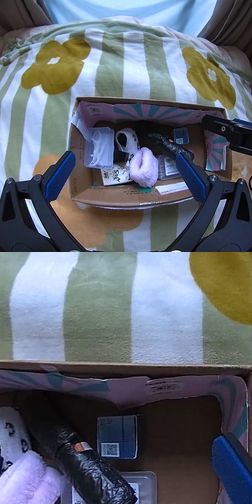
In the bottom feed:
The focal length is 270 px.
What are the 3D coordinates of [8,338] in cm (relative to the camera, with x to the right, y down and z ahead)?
(-12.4, -4.1, 26.3)

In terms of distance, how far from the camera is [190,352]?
0.764ft

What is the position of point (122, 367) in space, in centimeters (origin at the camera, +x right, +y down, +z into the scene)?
(-0.2, -0.6, 16.7)

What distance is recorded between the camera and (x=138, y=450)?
0.234 metres

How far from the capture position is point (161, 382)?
0.610ft

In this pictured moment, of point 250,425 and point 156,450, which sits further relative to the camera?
point 156,450

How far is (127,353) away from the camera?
9.51 inches

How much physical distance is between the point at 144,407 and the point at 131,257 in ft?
0.506

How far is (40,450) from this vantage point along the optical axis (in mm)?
247

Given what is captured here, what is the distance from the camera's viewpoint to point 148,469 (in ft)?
0.761

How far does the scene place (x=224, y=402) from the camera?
0.213 metres

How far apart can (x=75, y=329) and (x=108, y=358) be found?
0.045 metres

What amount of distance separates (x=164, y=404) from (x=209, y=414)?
42 mm

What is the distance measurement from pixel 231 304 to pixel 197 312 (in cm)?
3.4

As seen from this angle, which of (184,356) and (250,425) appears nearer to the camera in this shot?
(250,425)

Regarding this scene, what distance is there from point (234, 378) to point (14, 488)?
7.69 inches

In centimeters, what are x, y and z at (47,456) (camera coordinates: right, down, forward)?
(-7.4, 7.7, 24.5)

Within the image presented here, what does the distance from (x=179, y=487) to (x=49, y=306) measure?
21.7 cm

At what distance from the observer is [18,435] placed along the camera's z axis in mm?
242

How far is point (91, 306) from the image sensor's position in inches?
10.01

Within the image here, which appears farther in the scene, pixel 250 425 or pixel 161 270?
pixel 161 270
